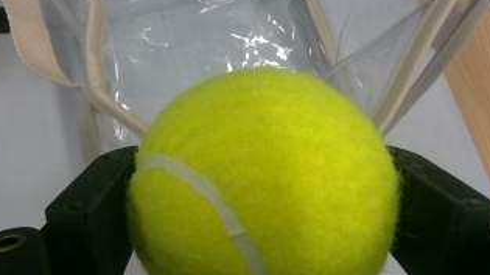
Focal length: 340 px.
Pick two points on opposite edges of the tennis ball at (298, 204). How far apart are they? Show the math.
Actual span ≈ 6.6 cm
Edges: (129, 188), (395, 214)
Span in pixels = √((395 − 129)² + (214 − 188)²) = 267 px
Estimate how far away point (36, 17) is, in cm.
19.5
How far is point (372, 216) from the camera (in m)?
0.076
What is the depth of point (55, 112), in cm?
34.1
